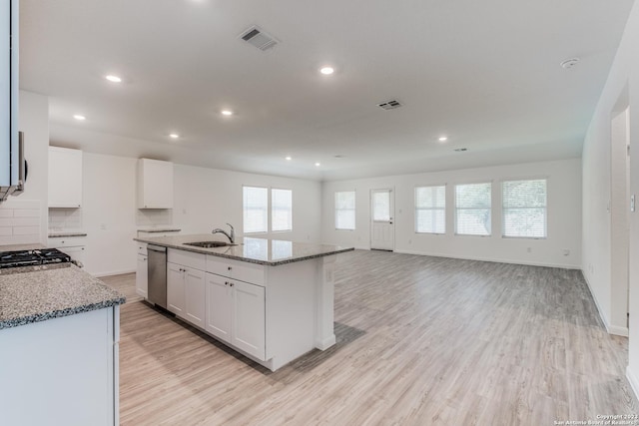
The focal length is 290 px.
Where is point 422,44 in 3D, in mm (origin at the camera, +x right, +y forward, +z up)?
(859, 2451, 1402)

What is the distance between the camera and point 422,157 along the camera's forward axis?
24.4 ft

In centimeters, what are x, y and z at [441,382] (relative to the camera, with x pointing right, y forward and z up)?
(91, 220, -126)

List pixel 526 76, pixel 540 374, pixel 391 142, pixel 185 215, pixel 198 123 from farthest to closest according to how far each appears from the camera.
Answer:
1. pixel 185 215
2. pixel 391 142
3. pixel 198 123
4. pixel 526 76
5. pixel 540 374

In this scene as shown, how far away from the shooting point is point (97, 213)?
18.8 ft

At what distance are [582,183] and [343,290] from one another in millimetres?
5427

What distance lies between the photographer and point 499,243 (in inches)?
281

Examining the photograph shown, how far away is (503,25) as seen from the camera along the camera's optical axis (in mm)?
2213

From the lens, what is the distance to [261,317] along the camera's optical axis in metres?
2.31

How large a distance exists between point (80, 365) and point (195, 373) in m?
1.31

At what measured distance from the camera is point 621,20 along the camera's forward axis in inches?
85.4

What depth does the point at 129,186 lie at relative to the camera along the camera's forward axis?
20.2 ft

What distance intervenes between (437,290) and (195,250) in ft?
12.1

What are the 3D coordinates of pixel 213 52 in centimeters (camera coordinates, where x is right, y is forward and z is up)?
(-93, 258, 140)

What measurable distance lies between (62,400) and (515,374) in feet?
9.26

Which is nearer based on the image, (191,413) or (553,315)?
(191,413)

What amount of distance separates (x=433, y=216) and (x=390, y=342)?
6084mm

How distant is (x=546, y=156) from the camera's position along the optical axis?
638 centimetres

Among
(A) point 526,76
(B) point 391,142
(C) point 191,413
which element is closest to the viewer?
(C) point 191,413

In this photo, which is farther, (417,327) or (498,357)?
(417,327)

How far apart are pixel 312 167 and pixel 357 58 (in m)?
6.54

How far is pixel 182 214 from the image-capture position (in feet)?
23.0

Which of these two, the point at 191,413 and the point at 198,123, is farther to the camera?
the point at 198,123
